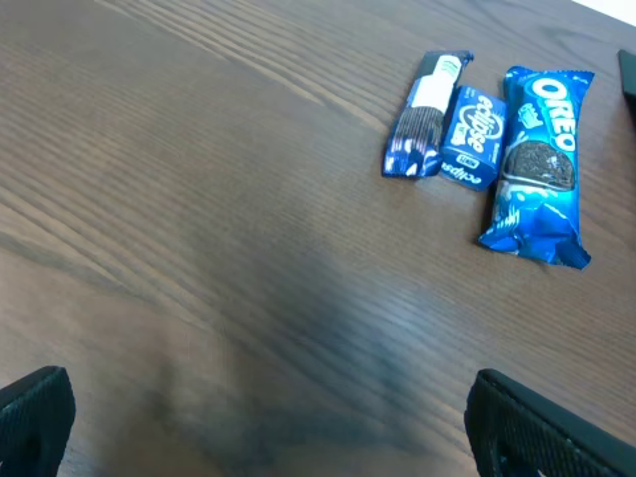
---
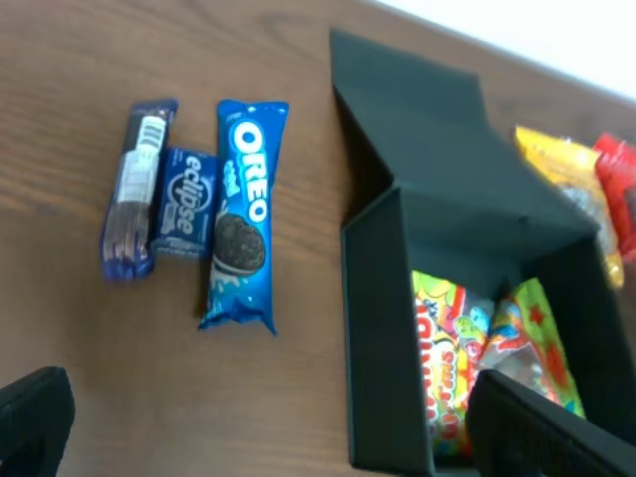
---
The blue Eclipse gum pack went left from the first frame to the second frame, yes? yes
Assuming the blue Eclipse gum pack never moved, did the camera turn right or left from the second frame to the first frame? left
